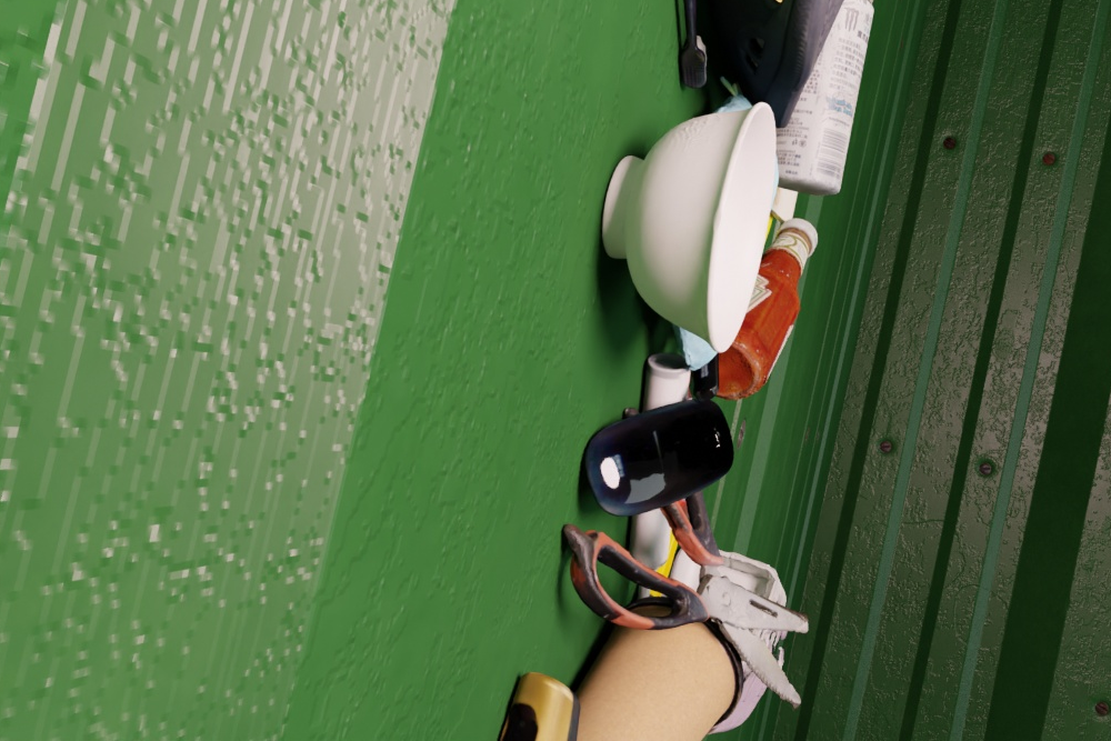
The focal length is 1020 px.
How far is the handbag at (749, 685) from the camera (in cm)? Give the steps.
Edges: (678, 549), (729, 730)
Physical size ≈ 16.1 cm
Apparent size = √((729 - 678)² + (730 - 549)²) = 188 px
Distance = focal length · physical size / apparent size = 1020 · 16.1 / 188 = 87.4 cm
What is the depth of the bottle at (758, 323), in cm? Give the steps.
Edges: (810, 223), (711, 396)
Physical size ≈ 15.0 cm
Apparent size = √((810 - 711)² + (396 - 223)²) = 199 px
Distance = focal length · physical size / apparent size = 1020 · 15.0 / 199 = 76.9 cm
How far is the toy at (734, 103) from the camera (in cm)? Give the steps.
Edges: (747, 99), (695, 371)
Physical size ≈ 16.5 cm
Apparent size = √((747 - 695)² + (371 - 99)²) = 277 px
Distance = focal length · physical size / apparent size = 1020 · 16.5 / 277 = 60.8 cm
